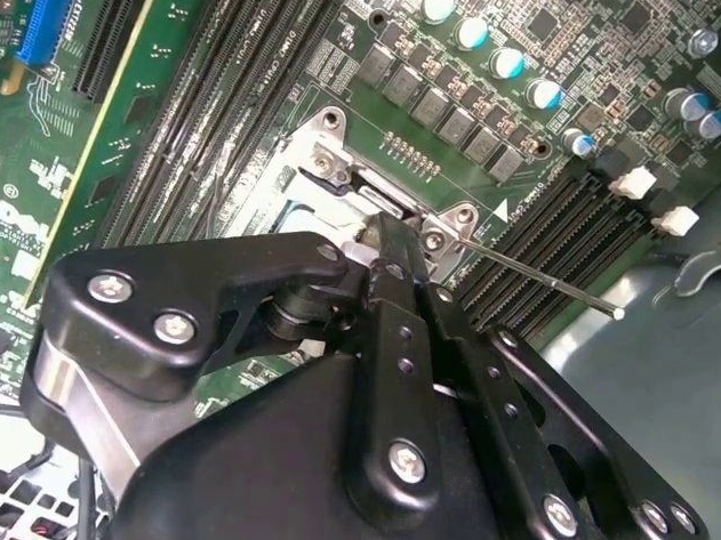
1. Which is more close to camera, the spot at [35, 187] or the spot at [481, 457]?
Out of the spot at [35, 187] and the spot at [481, 457], closest to the camera is the spot at [481, 457].
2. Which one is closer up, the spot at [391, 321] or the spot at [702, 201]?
In the depth comparison of the spot at [391, 321] and the spot at [702, 201], the closer one is the spot at [391, 321].
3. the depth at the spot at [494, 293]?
Looking through the camera, the spot at [494, 293] is about 173 millimetres away.
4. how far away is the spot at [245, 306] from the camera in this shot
From the lens, the spot at [245, 306] is about 94 millimetres away.
